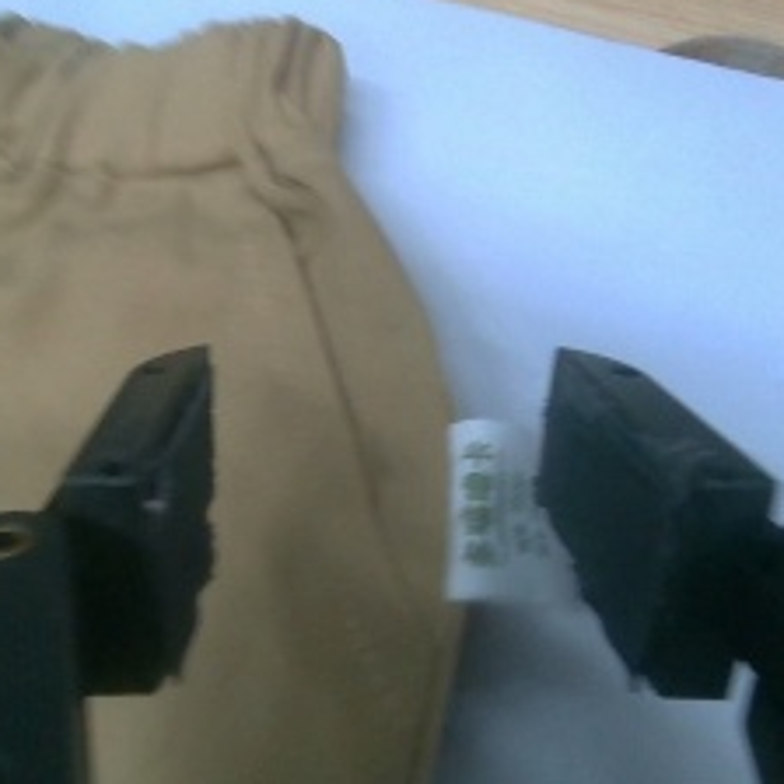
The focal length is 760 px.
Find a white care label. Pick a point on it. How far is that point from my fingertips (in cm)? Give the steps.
Where the fingertips would meet: pixel (363, 411), depth: about 11.2 cm
White care label: pixel (502, 561), depth: about 9.4 cm
Ahead = object depth - fingertip depth = 9.4 - 11.2 = -1.8 cm
Right of the fingertips: about 1.6 cm
Down from the fingertips: about 1.8 cm
Distance = sqrt(ahead^2 + right^2 + down^2) = sqrt((-1.8)^2 + 1.6^2 + 1.8^2) = 3.0 cm
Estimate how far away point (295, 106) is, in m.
0.15
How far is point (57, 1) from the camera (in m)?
0.21
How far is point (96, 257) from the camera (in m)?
0.15
